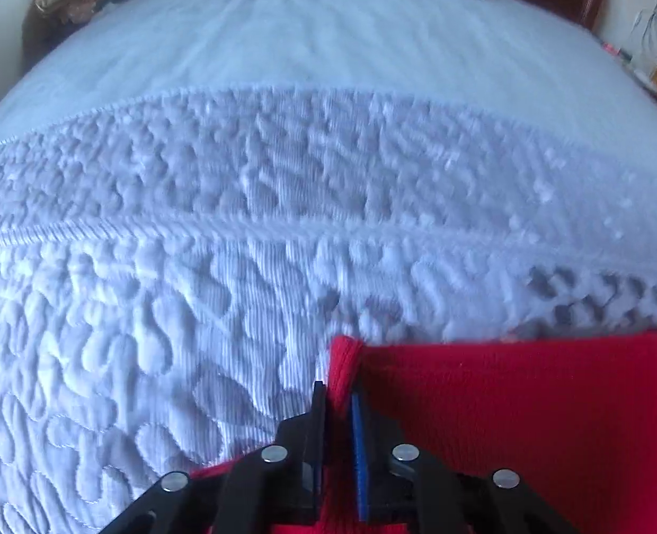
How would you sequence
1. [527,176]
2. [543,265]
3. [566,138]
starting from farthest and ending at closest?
[566,138], [527,176], [543,265]

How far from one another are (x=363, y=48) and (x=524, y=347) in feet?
1.143

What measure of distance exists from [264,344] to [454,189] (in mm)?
157

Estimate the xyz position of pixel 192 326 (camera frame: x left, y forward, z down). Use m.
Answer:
(0.065, 0.143, 0.027)

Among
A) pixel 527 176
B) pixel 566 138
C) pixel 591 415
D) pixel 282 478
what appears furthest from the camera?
pixel 566 138

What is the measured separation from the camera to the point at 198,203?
182mm

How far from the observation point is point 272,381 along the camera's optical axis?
13.5 cm

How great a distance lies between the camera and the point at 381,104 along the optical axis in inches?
9.78

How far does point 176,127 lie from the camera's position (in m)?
0.218

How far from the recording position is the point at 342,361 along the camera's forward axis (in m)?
0.125

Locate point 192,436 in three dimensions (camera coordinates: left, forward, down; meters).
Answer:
(0.060, 0.117, 0.071)

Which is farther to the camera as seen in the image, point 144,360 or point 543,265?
point 543,265

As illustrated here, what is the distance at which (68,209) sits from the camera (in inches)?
6.84

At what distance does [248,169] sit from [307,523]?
191 mm

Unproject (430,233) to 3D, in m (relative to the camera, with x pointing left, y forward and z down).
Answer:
(-0.059, 0.184, -0.020)

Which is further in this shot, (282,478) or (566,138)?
(566,138)

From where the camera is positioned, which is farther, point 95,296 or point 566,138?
point 566,138

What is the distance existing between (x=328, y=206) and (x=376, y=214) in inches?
1.13

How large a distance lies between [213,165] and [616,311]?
30.2 centimetres

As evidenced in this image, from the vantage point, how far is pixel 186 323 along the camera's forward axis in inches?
5.66

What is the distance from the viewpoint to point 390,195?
0.196 meters

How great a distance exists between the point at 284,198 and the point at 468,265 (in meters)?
0.114

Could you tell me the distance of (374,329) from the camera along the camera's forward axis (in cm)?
15.3
